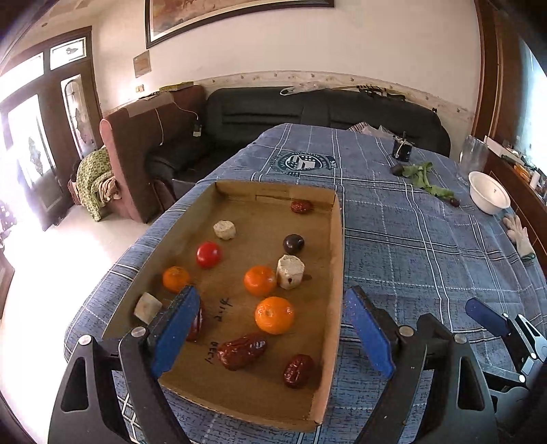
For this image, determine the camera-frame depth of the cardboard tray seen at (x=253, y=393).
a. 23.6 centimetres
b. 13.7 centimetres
b
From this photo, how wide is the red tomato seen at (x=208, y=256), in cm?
2.9 centimetres
